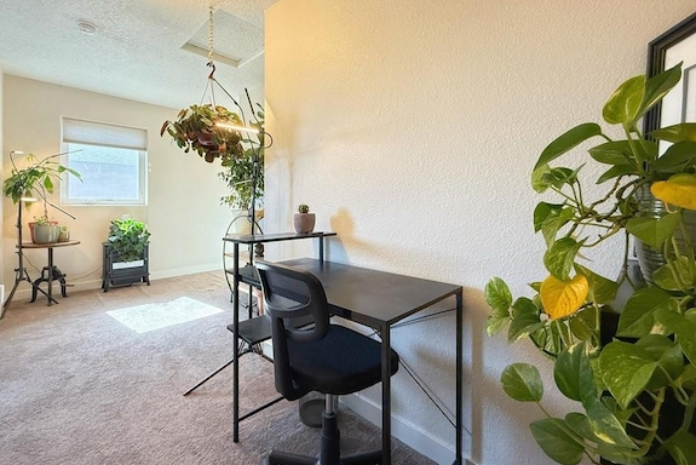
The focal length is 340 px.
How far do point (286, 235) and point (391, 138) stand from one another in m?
0.72

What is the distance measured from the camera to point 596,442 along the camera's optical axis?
60 centimetres

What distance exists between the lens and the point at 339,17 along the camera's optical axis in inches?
73.5

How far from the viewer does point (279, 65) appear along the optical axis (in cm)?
226

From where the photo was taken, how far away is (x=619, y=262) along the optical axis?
1.06 metres

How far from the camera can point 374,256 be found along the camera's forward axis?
5.74 feet

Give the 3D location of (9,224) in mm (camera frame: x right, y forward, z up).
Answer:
(-3876, 3709, 88)

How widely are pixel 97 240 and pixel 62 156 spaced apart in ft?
3.65

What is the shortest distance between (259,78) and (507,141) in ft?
9.96

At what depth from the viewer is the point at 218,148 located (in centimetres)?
212

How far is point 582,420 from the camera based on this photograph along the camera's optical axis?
2.12 ft

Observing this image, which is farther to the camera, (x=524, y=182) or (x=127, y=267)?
(x=127, y=267)

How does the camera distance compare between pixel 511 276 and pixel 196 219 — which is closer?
pixel 511 276

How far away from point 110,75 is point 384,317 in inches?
168

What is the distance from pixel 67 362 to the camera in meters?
2.36

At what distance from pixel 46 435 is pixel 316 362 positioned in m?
1.53

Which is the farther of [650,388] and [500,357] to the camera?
[500,357]

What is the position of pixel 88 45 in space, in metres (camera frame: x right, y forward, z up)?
(-2.30, 2.92, 1.65)

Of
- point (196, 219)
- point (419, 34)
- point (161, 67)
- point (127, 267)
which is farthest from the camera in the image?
point (196, 219)

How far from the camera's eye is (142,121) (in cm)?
468

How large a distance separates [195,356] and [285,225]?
1256mm

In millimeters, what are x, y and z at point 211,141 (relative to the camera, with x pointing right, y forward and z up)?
(-849, 2064, 564)

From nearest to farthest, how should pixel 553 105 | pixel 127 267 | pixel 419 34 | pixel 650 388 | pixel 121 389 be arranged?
pixel 650 388 → pixel 553 105 → pixel 419 34 → pixel 121 389 → pixel 127 267
